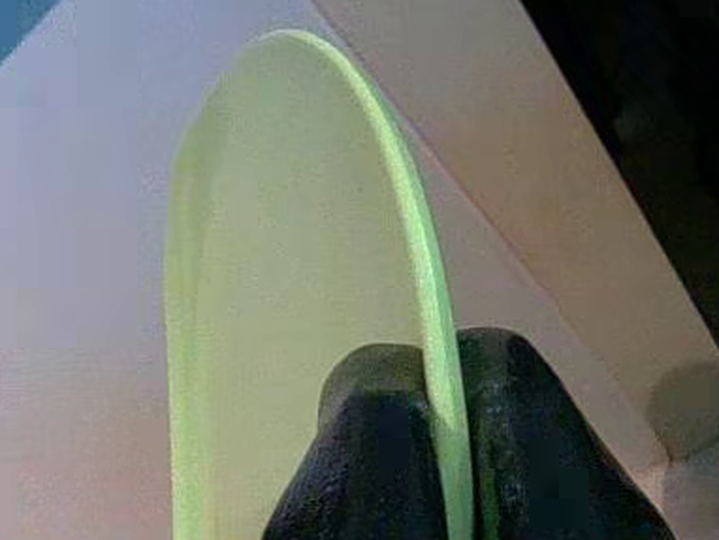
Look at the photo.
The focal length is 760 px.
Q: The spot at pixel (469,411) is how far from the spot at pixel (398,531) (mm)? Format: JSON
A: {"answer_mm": 19}
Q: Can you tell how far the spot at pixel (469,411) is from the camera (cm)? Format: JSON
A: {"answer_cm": 7.5}
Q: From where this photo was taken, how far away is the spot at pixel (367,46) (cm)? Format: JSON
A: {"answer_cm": 45.5}
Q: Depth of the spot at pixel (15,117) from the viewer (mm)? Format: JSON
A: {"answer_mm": 445}
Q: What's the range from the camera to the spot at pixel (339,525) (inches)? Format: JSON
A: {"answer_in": 2.4}
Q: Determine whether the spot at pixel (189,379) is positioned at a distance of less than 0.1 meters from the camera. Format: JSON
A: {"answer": false}
